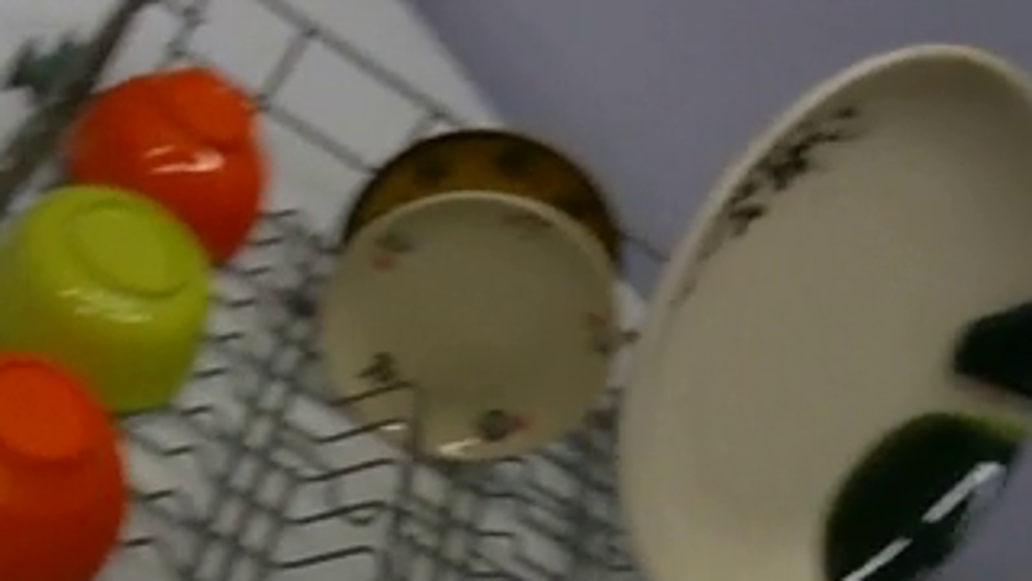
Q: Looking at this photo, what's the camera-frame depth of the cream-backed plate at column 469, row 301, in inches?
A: 25.0in
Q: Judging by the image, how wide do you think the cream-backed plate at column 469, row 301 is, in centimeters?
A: 14.6cm
